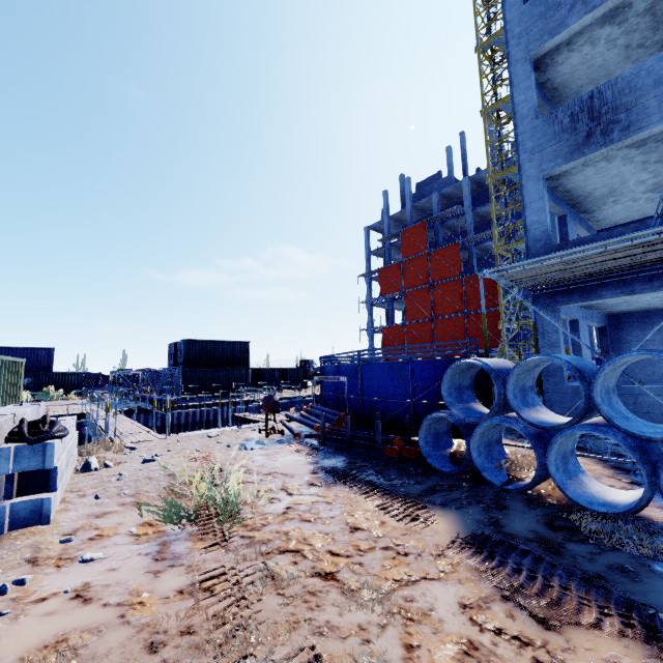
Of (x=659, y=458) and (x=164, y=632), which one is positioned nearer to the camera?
(x=164, y=632)

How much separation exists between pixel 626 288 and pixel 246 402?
24.0 m

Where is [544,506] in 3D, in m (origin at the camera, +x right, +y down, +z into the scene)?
(3.22, 2.64, 5.01)

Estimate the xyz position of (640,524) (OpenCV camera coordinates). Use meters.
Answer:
(3.94, 2.46, 4.22)

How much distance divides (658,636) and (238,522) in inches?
175

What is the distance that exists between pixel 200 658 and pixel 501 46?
3204cm

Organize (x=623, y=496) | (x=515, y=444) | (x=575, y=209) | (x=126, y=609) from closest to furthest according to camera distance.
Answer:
(x=126, y=609) → (x=623, y=496) → (x=515, y=444) → (x=575, y=209)

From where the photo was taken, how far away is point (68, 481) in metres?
6.64

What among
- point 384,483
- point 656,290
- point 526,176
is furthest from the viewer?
point 526,176

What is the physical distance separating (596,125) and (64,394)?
142 ft

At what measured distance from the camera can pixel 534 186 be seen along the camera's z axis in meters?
10.1

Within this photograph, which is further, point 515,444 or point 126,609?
point 515,444

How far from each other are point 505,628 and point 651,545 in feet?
7.65

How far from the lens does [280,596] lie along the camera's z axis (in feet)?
10.5

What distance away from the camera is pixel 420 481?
6.47 meters

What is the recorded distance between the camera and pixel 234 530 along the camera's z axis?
4621mm

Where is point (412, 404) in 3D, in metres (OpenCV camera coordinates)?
(2.24, 2.01, 9.12)

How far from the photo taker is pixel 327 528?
4473mm

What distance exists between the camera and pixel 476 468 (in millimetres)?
6543

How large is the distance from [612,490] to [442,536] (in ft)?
10.8

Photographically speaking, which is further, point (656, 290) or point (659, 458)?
point (656, 290)

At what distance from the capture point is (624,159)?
10.0 meters

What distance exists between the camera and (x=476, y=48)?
23.9 metres
